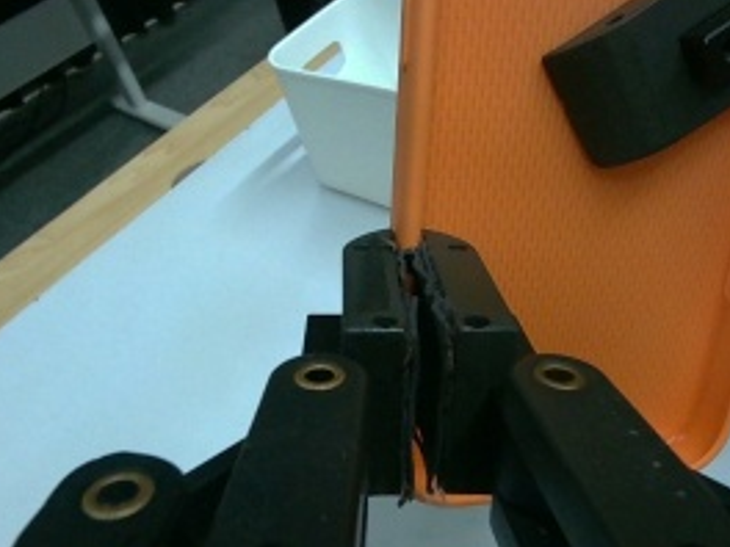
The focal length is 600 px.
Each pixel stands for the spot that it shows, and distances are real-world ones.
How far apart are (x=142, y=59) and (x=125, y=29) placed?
175 mm

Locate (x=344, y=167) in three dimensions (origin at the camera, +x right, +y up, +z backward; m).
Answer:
(-0.013, 0.065, -0.365)

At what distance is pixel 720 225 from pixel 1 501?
12.64 inches

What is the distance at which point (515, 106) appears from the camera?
0.326 ft

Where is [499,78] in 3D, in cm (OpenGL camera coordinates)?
(2.2, 3.2, -9.8)

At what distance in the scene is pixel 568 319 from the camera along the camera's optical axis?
0.372 feet

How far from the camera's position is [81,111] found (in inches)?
76.40

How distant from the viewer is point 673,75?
0.324 ft

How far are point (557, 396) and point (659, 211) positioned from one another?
70 mm

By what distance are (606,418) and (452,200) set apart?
50 millimetres

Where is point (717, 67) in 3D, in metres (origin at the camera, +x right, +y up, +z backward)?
(0.056, 0.033, -0.096)

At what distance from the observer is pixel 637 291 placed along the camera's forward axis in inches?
4.96

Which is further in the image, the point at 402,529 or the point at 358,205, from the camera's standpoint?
the point at 358,205

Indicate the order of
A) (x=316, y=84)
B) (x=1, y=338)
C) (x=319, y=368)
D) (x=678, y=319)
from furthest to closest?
1. (x=1, y=338)
2. (x=316, y=84)
3. (x=678, y=319)
4. (x=319, y=368)

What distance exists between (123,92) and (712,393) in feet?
6.318

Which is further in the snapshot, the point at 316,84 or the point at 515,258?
the point at 316,84

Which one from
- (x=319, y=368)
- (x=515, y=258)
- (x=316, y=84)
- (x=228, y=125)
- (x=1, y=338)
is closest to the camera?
(x=319, y=368)

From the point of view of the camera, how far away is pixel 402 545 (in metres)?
0.241

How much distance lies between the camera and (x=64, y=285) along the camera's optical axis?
0.386 meters

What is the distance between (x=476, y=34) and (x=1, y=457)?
322mm

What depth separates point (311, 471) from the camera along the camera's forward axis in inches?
2.21

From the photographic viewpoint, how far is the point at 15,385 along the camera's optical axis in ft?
1.101
